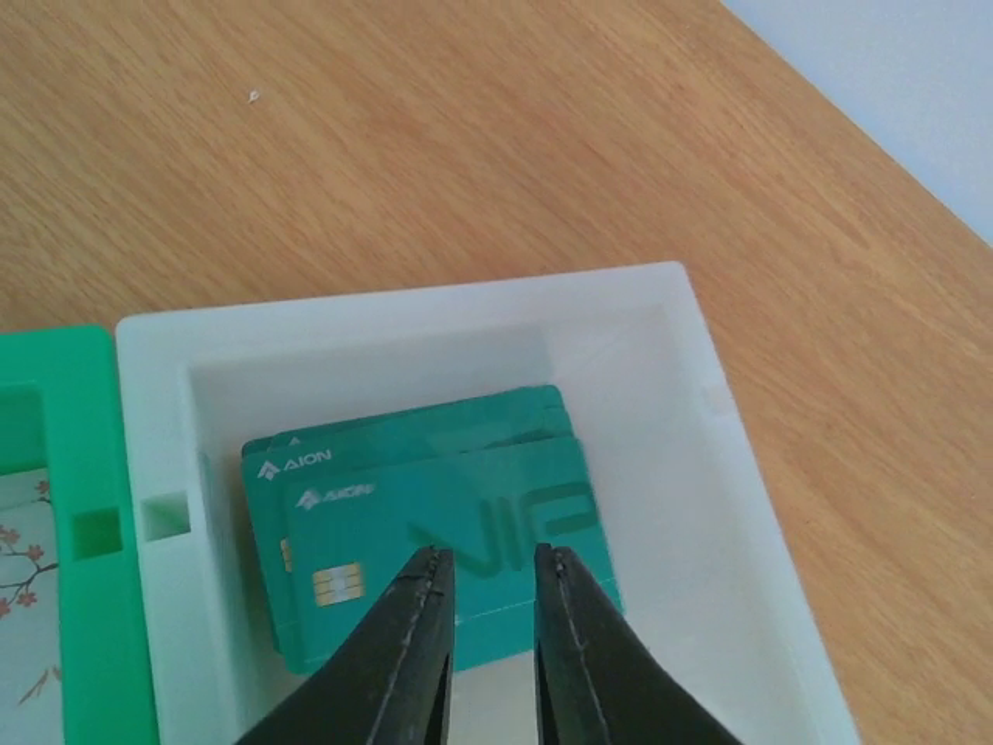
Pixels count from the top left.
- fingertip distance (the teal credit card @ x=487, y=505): 3 inches
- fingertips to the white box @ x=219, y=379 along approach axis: 1 inch
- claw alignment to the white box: left: 2 inches / up: 1 inch
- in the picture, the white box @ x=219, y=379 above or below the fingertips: above
